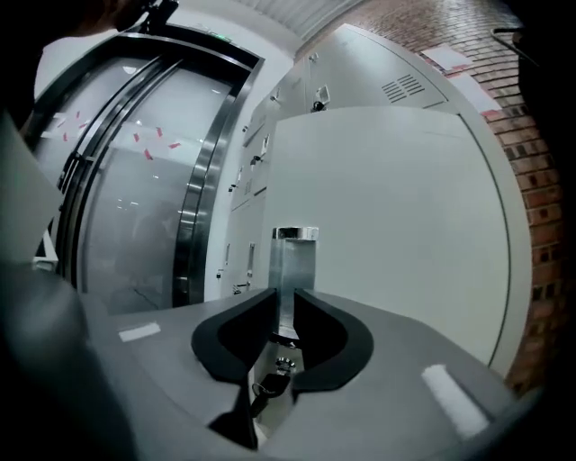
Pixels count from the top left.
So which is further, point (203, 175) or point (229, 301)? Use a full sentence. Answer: Checking point (203, 175) against point (229, 301), the farther from the camera turns out to be point (203, 175).
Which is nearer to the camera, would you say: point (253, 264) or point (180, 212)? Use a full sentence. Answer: For point (253, 264) versus point (180, 212), closer to the camera is point (253, 264).
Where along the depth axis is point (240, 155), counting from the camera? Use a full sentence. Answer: From the look of it, point (240, 155) is 79.2 centimeters from the camera.
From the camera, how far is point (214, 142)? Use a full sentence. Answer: From the viewpoint of this photo, point (214, 142) is 87.2 centimeters away.
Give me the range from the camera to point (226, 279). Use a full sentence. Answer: Point (226, 279) has a depth from the camera of 58.3 centimeters.
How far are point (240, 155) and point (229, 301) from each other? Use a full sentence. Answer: The direct distance between point (240, 155) and point (229, 301) works out to 91.9 centimeters.
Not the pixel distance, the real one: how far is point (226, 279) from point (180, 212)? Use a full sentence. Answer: The estimated distance from point (180, 212) to point (226, 279) is 53.1 centimeters.
